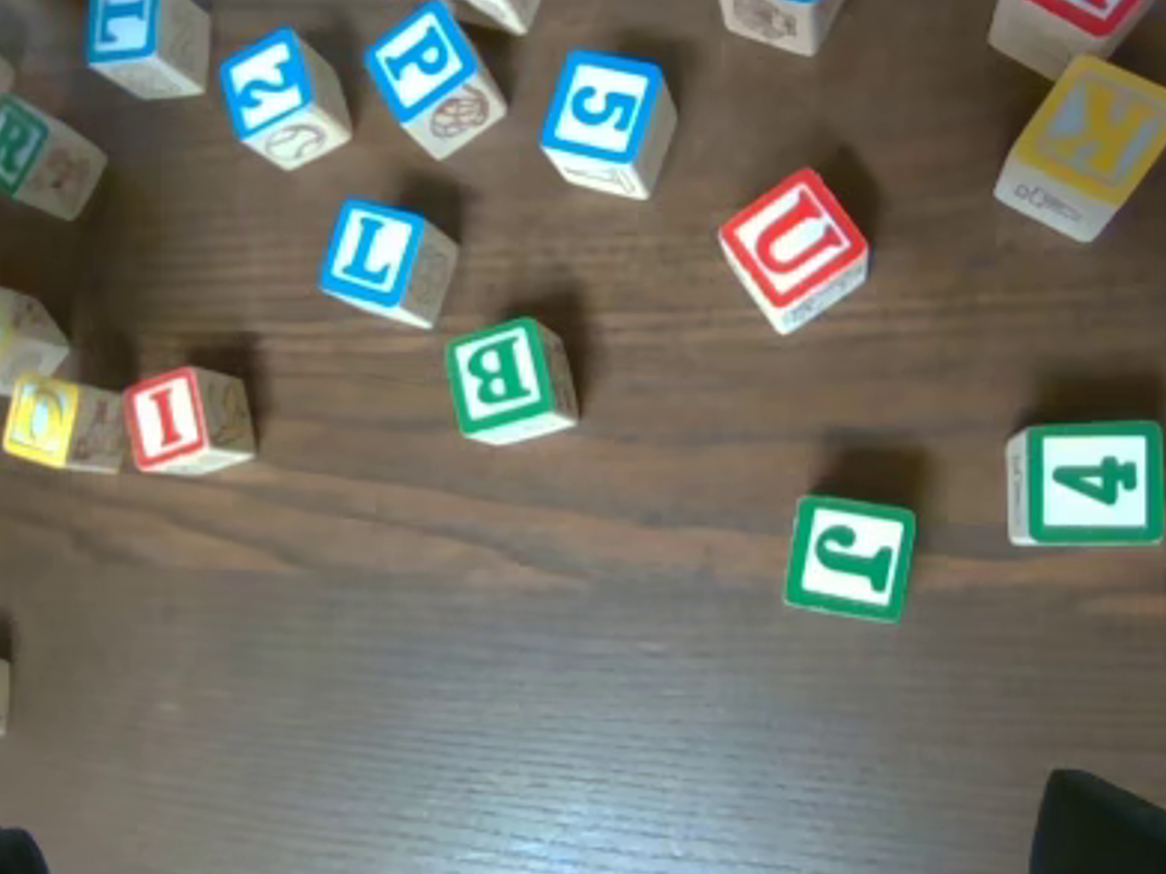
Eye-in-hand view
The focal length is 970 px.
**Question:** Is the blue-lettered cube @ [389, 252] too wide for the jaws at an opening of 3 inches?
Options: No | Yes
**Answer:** No

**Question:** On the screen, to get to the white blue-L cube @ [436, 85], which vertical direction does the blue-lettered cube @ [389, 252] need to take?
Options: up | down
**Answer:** up

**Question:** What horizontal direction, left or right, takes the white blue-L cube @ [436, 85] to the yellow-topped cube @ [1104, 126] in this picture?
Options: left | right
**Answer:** right

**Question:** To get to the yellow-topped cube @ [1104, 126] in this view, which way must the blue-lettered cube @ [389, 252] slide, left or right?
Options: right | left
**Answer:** right

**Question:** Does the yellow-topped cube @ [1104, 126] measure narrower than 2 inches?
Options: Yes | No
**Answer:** Yes

